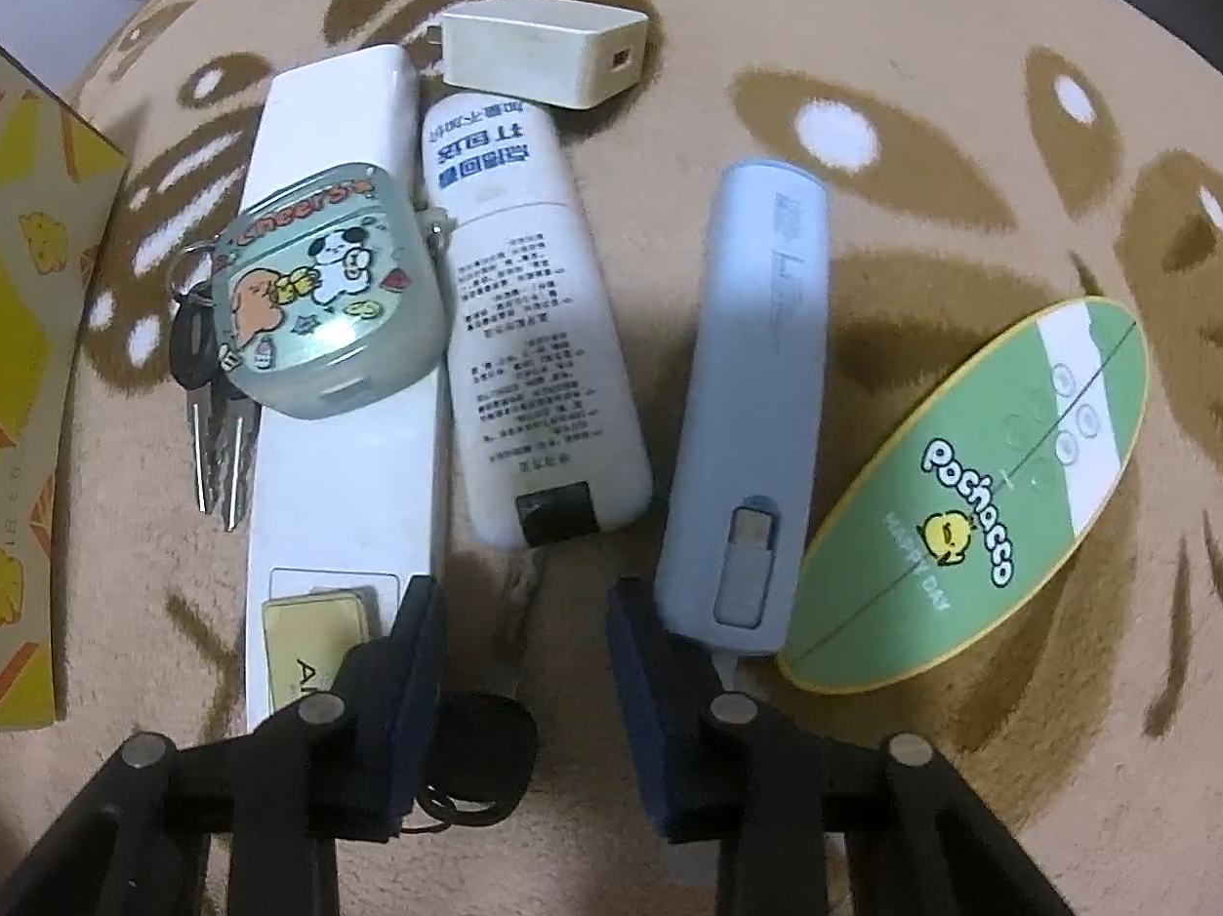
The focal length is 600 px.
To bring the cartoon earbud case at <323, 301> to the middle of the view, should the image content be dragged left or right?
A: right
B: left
A
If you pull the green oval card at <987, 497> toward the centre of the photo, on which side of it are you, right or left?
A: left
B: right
A
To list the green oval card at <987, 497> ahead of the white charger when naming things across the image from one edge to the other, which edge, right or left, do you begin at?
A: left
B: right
B
